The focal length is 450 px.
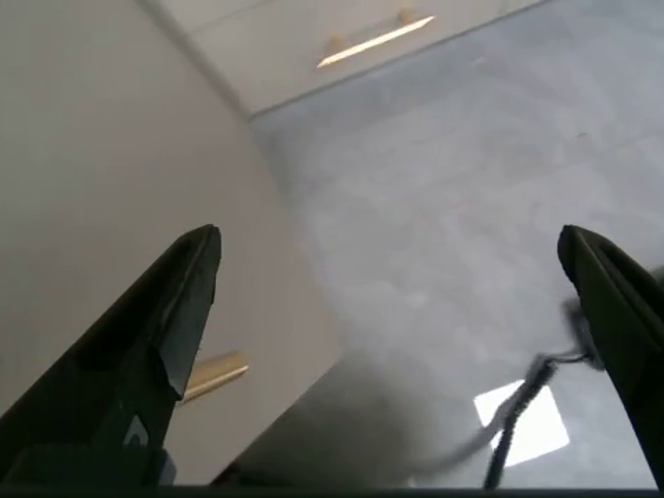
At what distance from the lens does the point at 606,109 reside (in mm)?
757

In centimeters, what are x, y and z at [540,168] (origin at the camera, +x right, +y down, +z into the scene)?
(35.9, -13.9, 75.6)

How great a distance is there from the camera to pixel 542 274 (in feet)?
2.32

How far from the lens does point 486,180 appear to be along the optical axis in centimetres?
76.4

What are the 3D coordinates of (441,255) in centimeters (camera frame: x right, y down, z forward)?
(18.3, 1.1, 74.1)

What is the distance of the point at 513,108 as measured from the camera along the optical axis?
0.78 metres

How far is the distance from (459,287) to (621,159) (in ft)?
1.17

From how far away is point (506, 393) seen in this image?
0.71 meters

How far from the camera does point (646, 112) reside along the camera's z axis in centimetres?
74.6

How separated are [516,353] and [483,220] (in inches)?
8.76

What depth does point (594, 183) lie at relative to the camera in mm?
734

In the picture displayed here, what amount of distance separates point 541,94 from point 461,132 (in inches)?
6.21

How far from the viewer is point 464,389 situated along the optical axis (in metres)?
0.69

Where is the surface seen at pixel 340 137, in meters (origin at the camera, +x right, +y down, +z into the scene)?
(0.017, -0.198, 0.807)

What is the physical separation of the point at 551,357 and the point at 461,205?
28.4cm

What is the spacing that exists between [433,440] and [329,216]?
0.40m

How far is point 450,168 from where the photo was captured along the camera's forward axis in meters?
0.78

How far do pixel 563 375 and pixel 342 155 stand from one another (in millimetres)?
509
